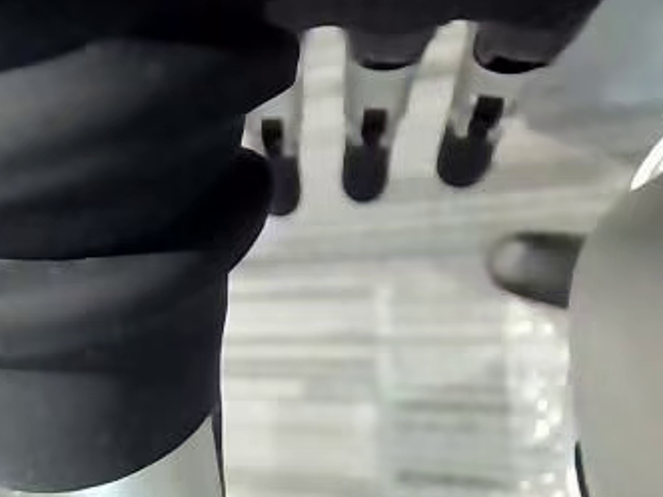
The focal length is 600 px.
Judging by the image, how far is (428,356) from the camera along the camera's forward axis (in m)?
0.624

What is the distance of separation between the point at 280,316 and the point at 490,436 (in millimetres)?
250

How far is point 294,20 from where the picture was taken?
0.287 ft

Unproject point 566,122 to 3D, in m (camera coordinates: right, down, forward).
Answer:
(0.225, -0.121, 0.577)

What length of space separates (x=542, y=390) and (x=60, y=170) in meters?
0.596

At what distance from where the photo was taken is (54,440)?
0.240 feet

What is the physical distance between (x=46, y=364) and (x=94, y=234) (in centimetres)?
1.7

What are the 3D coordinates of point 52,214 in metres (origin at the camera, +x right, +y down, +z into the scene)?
(-0.027, -0.003, 0.058)

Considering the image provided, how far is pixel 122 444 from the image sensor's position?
79 mm

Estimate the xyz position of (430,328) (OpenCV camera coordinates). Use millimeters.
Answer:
(101, 81, 623)

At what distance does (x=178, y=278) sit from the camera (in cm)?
6.9

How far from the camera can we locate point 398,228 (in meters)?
0.633

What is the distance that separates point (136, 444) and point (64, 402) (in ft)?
0.043

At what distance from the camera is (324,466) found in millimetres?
665

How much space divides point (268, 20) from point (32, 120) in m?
0.029

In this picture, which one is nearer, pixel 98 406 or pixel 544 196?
pixel 98 406

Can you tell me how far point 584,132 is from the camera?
1.874ft

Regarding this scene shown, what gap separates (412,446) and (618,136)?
14.36 inches

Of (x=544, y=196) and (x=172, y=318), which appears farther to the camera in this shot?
(x=544, y=196)

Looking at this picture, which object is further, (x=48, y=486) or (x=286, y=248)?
(x=286, y=248)

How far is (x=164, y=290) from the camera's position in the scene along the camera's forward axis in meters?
0.067
